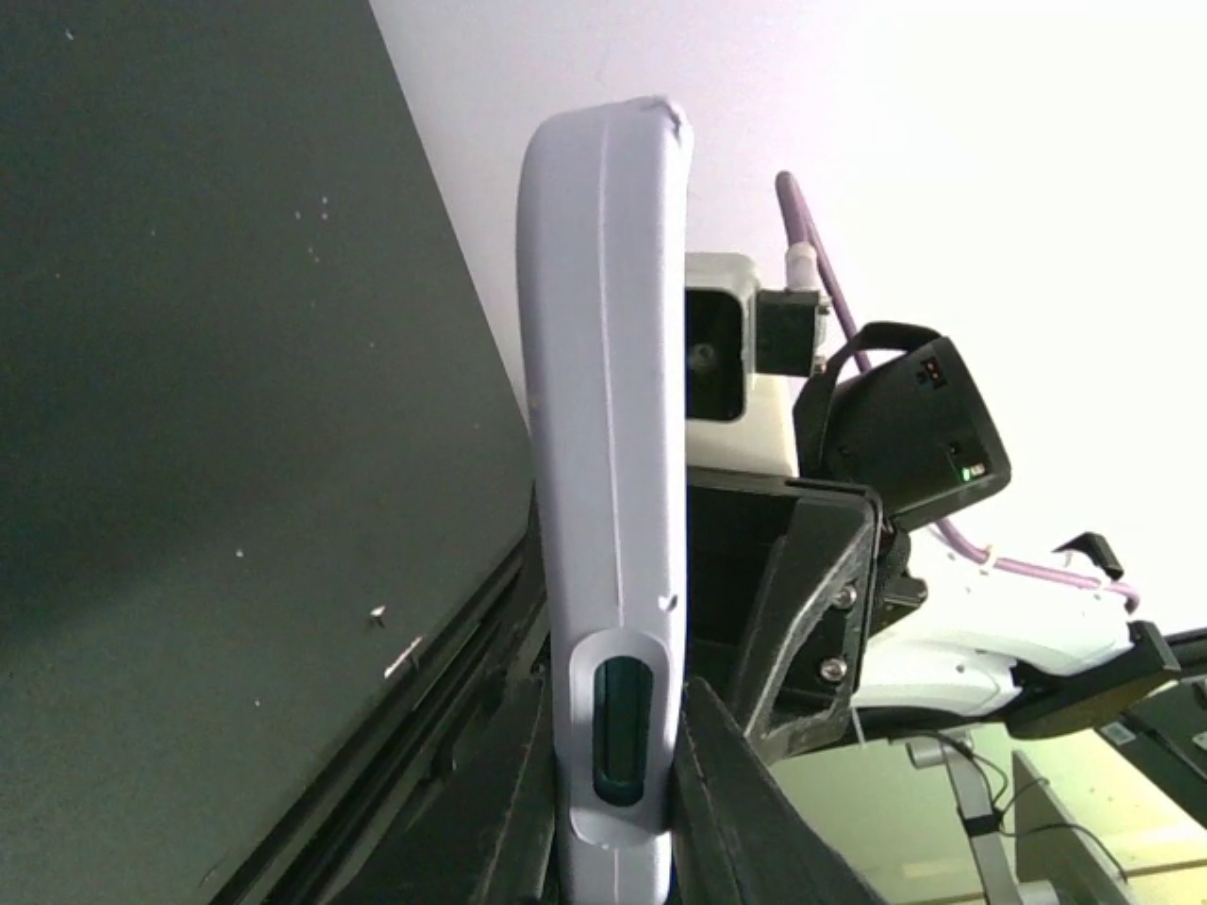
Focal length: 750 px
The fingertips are 193 millimeters off the work surface.
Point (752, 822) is 213 millimeters above the work surface.
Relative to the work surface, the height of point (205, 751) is 0 millimeters.
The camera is 224 millimeters above the work surface.
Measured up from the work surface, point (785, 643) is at 211 millimeters.
